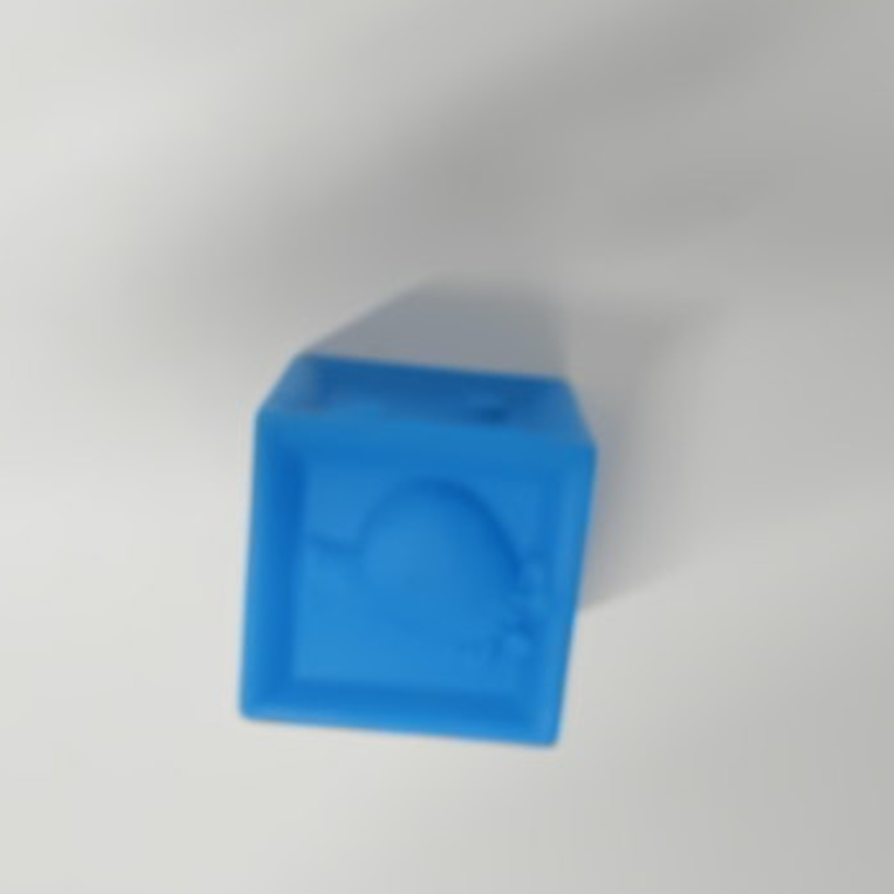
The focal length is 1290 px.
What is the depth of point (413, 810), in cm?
27.9
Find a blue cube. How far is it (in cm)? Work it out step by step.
Location: (423, 495)
Opposite edges: (251, 533), (580, 564)
Size in the image = √((580 − 251)² + (564 − 533)²) = 330 px
Actual size ≈ 5.2 cm
Distance from the camera = focal length × actual size ÷ size in the image = 1290 × 5.2 ÷ 330 = 20.3 cm
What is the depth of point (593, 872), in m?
0.283
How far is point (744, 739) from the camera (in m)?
0.273
